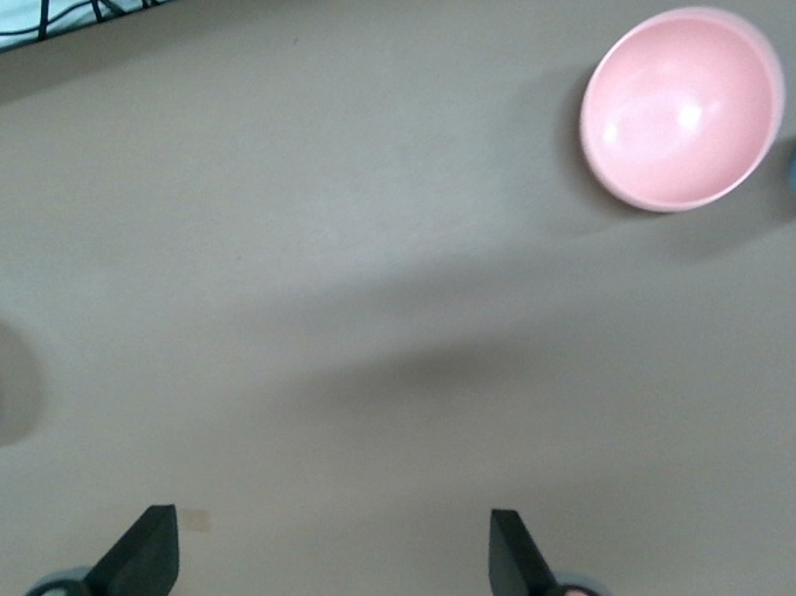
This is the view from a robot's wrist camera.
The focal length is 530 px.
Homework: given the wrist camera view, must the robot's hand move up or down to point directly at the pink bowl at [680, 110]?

Up

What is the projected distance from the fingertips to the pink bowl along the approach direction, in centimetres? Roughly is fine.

27 cm

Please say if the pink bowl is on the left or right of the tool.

Right

